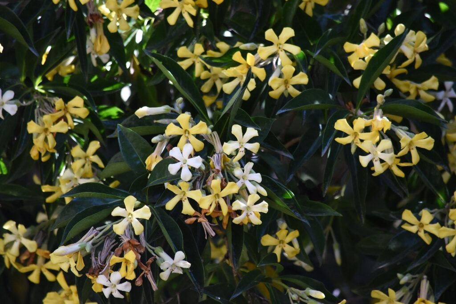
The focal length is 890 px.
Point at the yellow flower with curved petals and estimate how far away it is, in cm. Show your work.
Position in the image: (187, 131)
Edge pixels: (169, 123), (204, 144)
Apparent span = √((204 − 169)² + (144 − 123)²) = 41 px
Real span ≈ 2.0 cm
Distance = focal length × real span / apparent span = 890 × 2.0 / 41 = 43.4 cm
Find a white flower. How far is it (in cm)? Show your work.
Position in the image: (184, 162)
Edge pixels: (182, 180), (185, 143)
Apparent span = √((185 − 182)² + (180 − 143)²) = 37 px
Real span ≈ 1.8 cm
Distance = focal length × real span / apparent span = 890 × 1.8 / 37 = 43.3 cm
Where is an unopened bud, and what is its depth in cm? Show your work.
Position in the image: (152, 111)
Edge pixels: (134, 113), (171, 108)
Apparent span = √((171 − 134)² + (113 − 108)²) = 37 px
Real span ≈ 2.0 cm
Distance = focal length × real span / apparent span = 890 × 2.0 / 37 = 48.1 cm
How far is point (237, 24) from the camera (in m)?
0.56
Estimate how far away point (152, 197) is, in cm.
46.7
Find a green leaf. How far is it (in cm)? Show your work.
Position in the image: (378, 66)
Edge pixels: (356, 108), (404, 31)
Apparent span = √((404 − 356)² + (108 − 31)²) = 91 px
Real span ≈ 4.9 cm
Distance = focal length × real span / apparent span = 890 × 4.9 / 91 = 47.9 cm
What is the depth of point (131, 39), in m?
0.60
